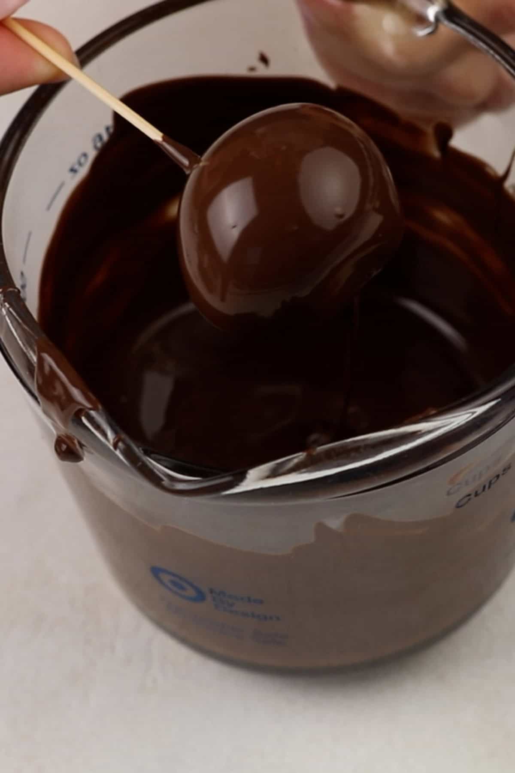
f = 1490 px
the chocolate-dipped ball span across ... 1.7 in
